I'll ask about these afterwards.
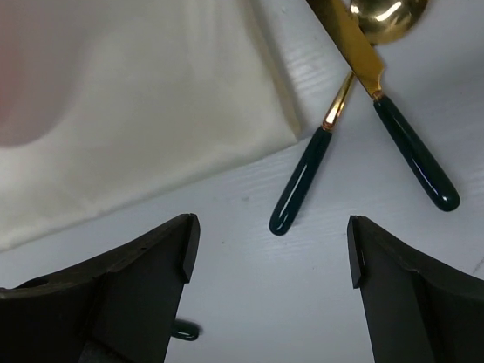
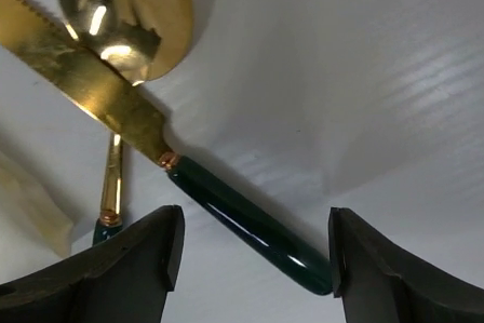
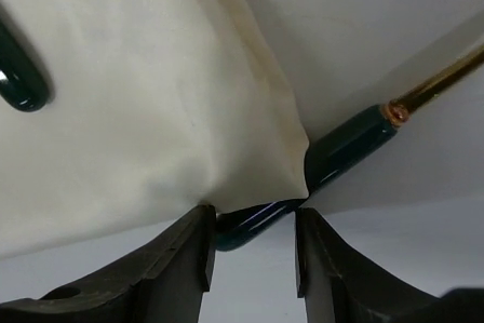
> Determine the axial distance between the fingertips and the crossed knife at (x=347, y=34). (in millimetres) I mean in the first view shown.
109 mm.
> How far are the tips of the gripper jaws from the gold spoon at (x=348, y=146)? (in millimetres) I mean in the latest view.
45 mm.
